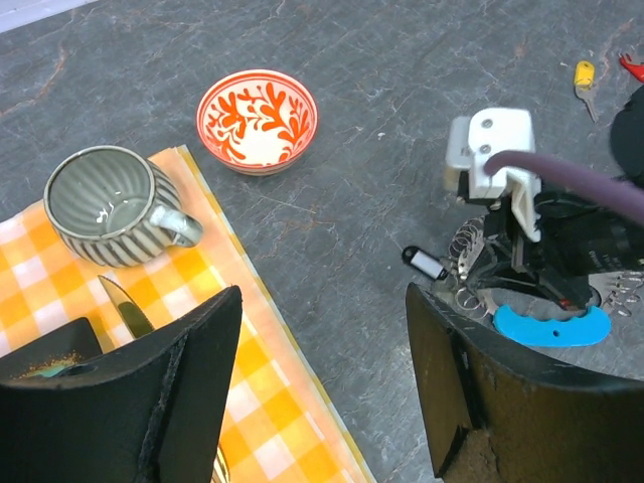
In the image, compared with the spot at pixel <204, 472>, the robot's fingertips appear higher.
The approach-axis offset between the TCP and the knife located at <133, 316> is 9.4 cm.
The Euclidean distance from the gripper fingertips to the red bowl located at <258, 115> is 31.9 cm.
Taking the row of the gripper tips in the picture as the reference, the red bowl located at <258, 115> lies above it.
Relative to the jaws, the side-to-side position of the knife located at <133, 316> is 17.3 cm to the left.
